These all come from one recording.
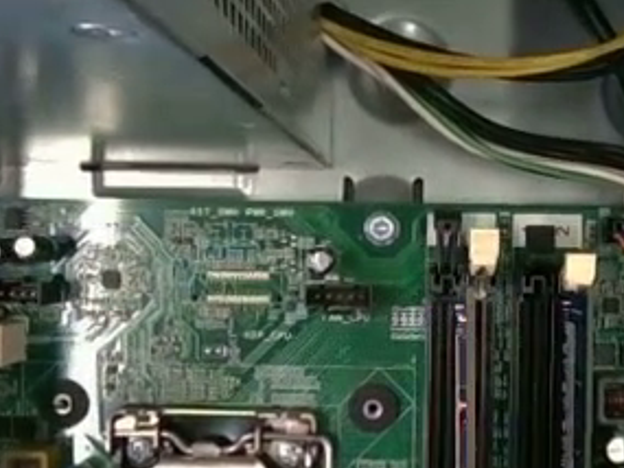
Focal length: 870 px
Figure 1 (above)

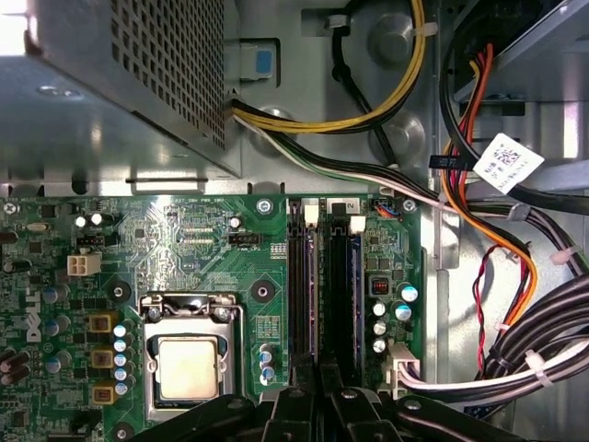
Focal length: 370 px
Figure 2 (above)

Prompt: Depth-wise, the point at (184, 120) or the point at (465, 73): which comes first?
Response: point at (184, 120)

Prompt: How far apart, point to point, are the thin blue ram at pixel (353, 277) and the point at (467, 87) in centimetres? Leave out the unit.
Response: 10

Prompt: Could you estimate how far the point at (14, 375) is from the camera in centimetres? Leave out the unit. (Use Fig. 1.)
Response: 22

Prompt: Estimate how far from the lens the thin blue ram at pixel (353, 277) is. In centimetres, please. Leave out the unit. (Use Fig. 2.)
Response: 17

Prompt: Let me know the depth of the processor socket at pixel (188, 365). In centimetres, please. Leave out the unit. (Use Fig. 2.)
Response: 18

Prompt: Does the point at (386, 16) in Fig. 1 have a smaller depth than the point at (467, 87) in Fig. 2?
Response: No.

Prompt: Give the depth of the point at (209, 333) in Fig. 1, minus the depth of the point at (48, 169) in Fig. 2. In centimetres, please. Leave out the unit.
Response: 6

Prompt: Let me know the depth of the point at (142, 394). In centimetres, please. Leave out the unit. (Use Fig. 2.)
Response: 19

